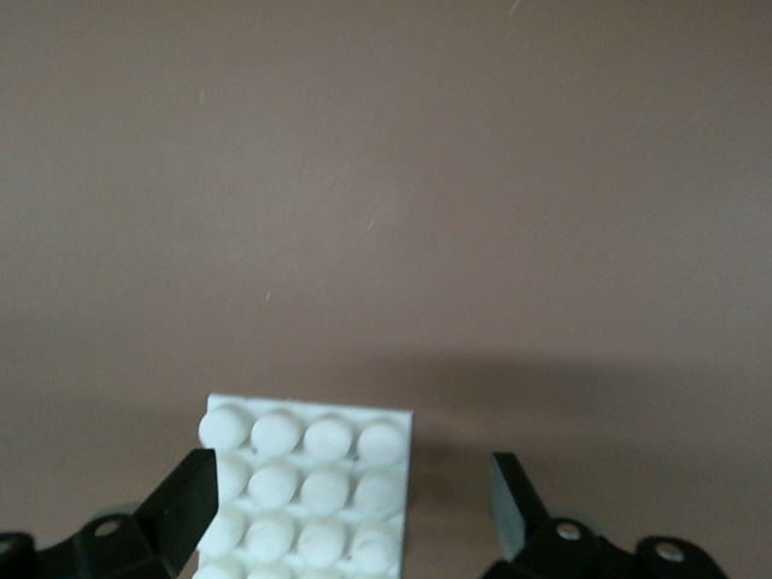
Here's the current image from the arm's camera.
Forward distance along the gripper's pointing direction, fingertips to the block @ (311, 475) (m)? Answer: Looks like 0.055 metres.
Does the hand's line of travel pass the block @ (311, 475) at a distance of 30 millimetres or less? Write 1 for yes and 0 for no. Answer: 0
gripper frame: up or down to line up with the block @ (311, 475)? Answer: Go down.
